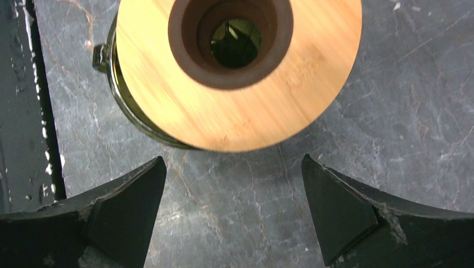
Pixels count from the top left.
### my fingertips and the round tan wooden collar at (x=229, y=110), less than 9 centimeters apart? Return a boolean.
True

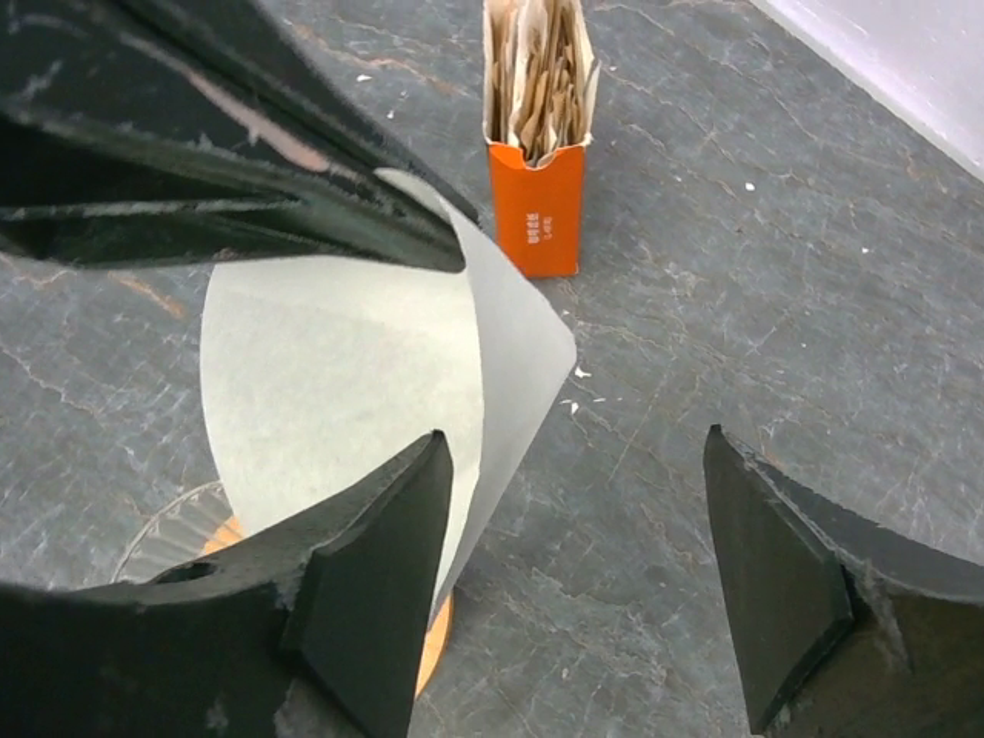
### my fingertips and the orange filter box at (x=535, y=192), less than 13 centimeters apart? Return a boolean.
False

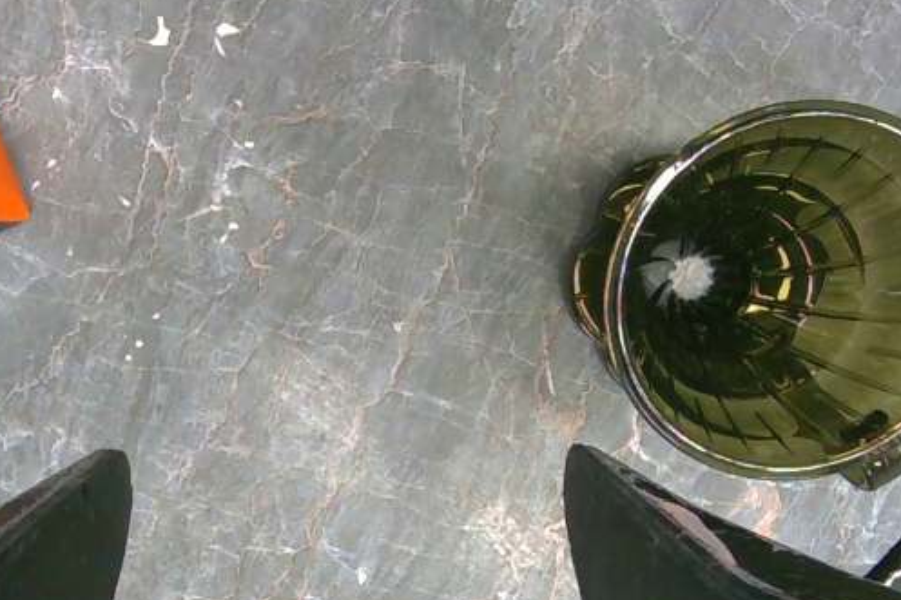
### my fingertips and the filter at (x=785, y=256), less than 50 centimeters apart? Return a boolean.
True

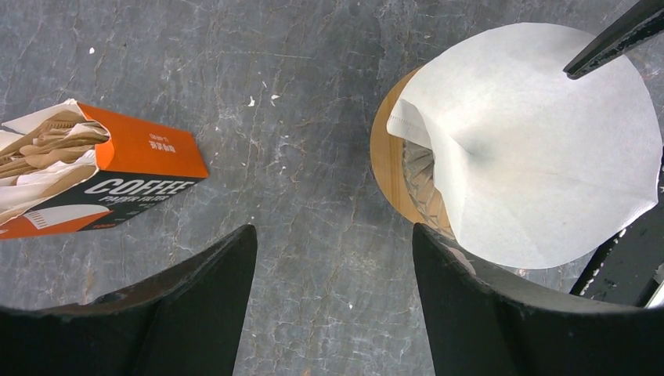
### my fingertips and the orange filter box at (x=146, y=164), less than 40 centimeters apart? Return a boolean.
True

